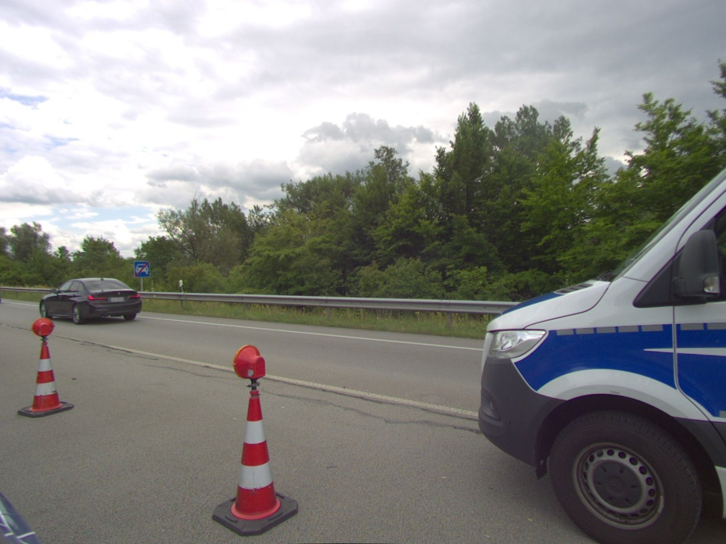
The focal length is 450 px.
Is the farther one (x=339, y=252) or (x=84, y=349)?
(x=339, y=252)

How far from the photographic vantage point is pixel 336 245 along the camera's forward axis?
2439 centimetres

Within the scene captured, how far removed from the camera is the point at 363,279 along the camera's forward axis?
16.8 m

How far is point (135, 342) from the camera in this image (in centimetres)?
1022

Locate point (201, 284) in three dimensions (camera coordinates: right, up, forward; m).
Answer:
(-9.23, -0.69, 25.62)

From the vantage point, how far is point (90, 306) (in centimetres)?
1325

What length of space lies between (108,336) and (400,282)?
910 centimetres

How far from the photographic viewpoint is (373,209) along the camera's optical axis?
21.5 metres

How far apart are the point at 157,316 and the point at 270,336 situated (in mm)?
8059

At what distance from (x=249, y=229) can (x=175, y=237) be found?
2486 centimetres

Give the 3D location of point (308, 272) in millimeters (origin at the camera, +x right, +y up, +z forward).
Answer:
(-2418, -2, 20036)

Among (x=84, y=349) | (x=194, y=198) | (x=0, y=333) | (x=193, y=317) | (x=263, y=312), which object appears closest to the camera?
(x=84, y=349)

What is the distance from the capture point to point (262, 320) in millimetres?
14588

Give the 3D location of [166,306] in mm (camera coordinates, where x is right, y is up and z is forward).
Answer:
(-9324, -1571, 21150)

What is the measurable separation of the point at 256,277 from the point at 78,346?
45.8 feet

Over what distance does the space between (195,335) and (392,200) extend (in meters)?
12.5

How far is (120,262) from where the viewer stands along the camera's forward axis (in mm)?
51805

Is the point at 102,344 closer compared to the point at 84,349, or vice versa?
the point at 84,349

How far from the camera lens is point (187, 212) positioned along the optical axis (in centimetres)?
4942

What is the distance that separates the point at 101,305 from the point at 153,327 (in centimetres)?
168

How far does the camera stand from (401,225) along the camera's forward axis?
19063mm

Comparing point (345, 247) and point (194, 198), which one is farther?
point (194, 198)

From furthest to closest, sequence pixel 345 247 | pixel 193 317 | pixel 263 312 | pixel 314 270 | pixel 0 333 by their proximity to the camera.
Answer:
pixel 345 247
pixel 314 270
pixel 263 312
pixel 193 317
pixel 0 333
